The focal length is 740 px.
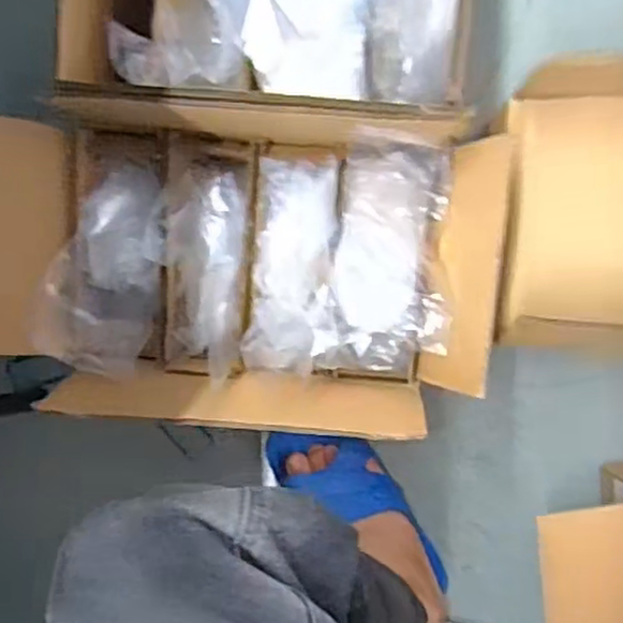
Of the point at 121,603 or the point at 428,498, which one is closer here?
the point at 121,603

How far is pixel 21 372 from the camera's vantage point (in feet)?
2.599

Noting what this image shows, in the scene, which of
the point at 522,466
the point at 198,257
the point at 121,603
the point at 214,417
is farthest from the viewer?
the point at 522,466

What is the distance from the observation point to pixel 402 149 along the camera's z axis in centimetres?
59.7

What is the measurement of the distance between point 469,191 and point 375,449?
318 mm

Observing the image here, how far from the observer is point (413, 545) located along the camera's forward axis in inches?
29.37

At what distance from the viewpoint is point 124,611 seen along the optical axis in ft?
1.056

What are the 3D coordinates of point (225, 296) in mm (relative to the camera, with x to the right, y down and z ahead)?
(-70, -11, 608)

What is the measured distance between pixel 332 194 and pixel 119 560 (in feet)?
1.155

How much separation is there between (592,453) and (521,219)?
30.5 cm

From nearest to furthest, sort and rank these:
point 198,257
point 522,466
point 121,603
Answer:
1. point 121,603
2. point 198,257
3. point 522,466

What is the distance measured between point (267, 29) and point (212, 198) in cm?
13.3

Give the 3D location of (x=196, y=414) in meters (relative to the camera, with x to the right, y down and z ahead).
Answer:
(-0.090, 0.082, 0.574)

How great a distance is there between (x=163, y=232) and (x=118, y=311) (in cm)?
10.2

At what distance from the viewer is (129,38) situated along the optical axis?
24.01 inches

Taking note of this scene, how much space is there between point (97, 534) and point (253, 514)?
8.0 cm

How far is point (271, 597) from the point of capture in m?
0.353

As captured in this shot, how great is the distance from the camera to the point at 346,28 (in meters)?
0.602

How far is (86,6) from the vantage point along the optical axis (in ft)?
1.916

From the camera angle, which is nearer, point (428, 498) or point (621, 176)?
point (621, 176)

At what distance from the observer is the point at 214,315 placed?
0.608 meters

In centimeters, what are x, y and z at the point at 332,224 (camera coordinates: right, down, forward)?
(1.7, -6.6, 59.2)

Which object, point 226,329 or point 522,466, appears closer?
point 226,329
